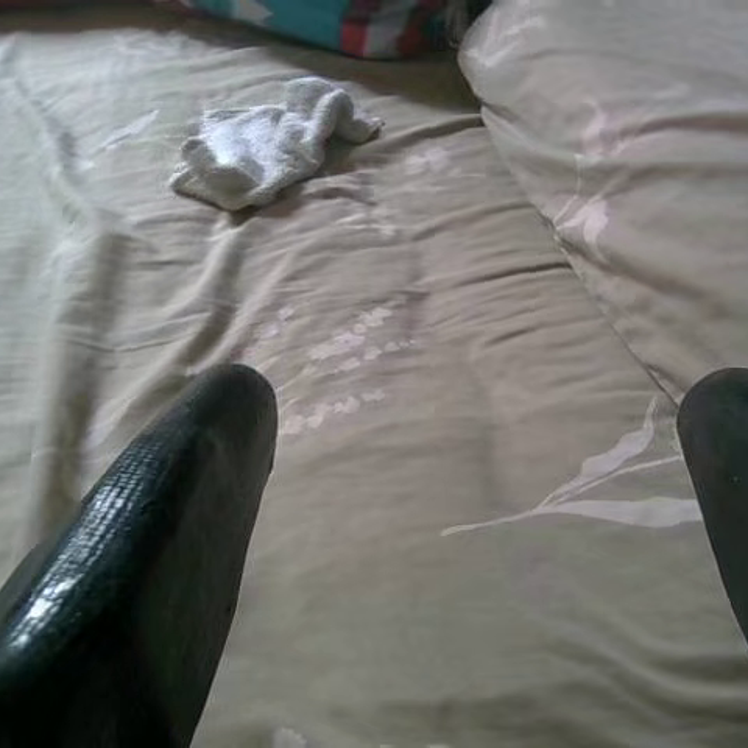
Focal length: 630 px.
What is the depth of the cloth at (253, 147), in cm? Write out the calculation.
Physical span ≈ 18.1 cm
Edge pixels: (179, 194), (344, 90)
Span in pixels = √((344 − 179)² + (194 − 90)²) = 195 px
Distance from the camera = focal length × physical span / span in pixels = 630 × 18.1 / 195 = 58.5 cm
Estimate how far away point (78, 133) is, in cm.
62.9
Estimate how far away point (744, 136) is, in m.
0.35
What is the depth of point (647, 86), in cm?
40.9
